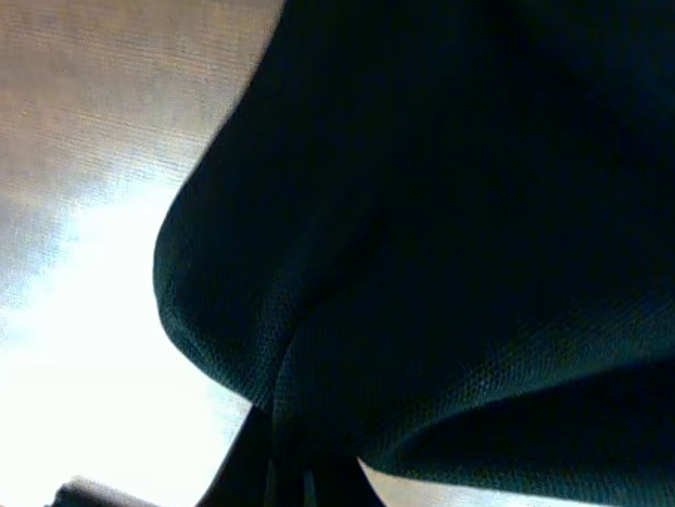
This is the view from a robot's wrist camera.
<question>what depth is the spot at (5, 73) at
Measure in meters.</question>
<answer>0.190</answer>
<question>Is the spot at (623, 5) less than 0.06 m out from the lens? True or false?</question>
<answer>false</answer>
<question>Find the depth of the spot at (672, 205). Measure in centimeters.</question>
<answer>15.2</answer>
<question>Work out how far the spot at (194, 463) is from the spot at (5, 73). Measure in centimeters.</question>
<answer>21.8</answer>
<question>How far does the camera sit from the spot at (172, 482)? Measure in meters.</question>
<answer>0.282</answer>
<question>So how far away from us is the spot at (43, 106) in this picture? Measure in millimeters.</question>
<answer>192</answer>
